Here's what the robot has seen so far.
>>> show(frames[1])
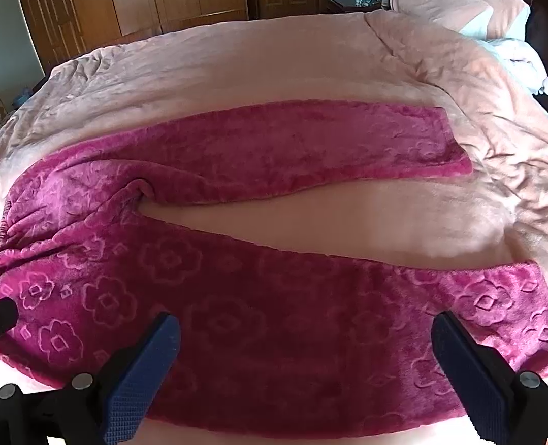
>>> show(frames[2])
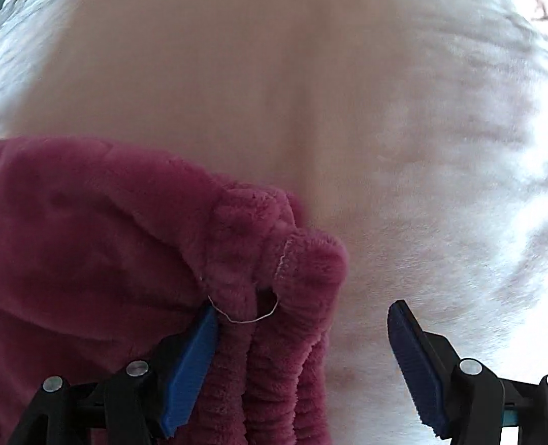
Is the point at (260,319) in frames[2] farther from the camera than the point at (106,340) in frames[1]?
no
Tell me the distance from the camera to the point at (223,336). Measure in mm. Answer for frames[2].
108 millimeters
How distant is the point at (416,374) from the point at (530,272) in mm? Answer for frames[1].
209 millimeters
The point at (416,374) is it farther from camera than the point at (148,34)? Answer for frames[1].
no
